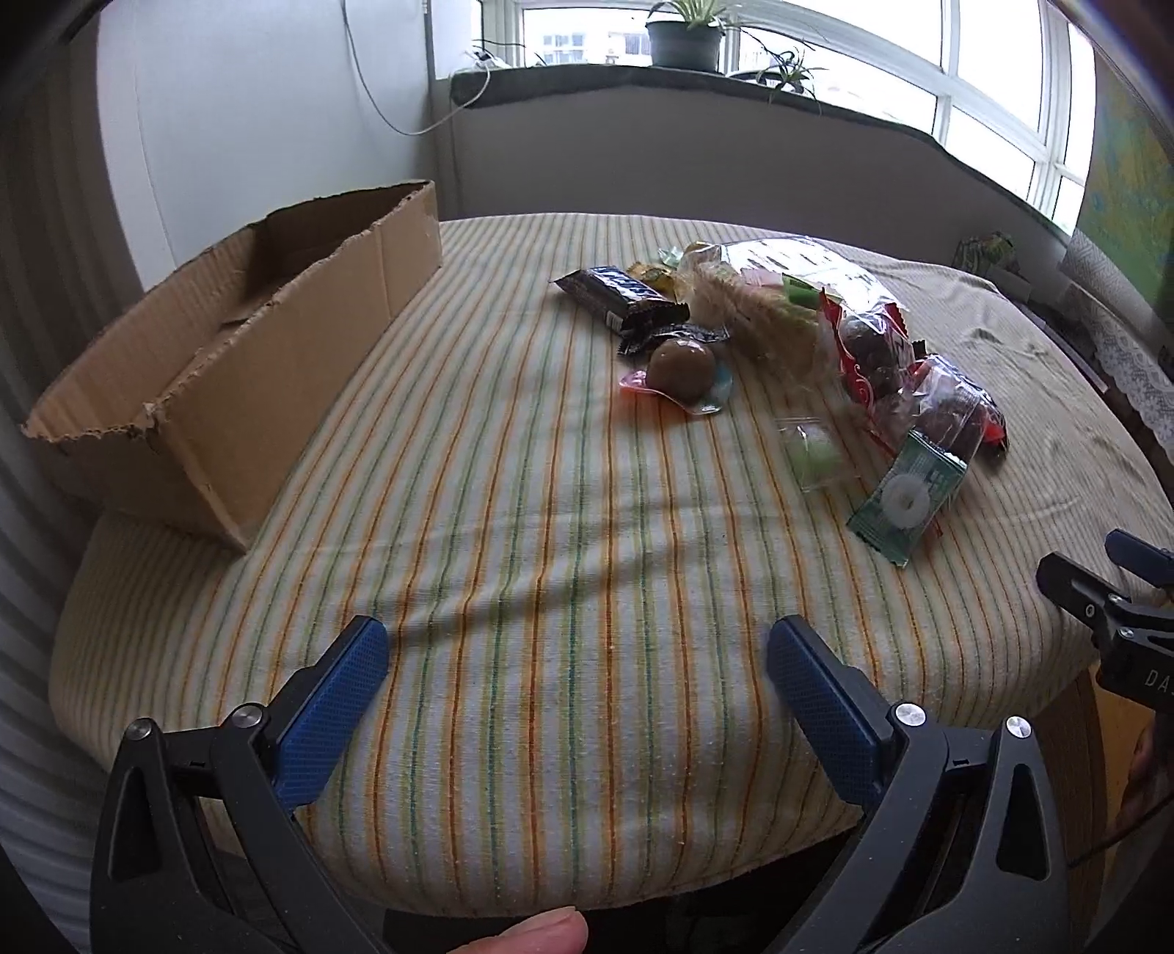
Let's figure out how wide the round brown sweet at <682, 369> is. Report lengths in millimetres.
26
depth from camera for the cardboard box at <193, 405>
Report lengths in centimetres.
9.1
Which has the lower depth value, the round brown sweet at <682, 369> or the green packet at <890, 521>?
green packet
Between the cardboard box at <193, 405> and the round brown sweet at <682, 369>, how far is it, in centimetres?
16.6
